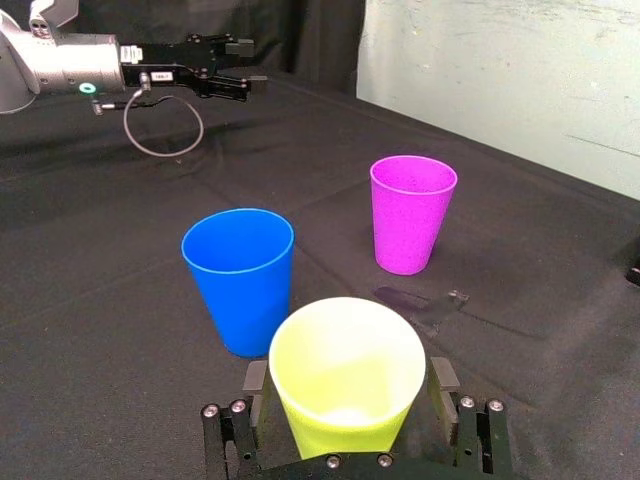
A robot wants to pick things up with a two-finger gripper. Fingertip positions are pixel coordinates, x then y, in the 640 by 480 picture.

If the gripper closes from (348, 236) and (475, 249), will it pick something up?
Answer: No

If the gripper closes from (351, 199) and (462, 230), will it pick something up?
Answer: Yes

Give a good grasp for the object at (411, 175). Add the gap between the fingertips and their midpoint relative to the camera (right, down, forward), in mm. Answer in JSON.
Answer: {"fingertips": [[354, 201], [464, 214]], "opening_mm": 85, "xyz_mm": [66, -30, 310]}

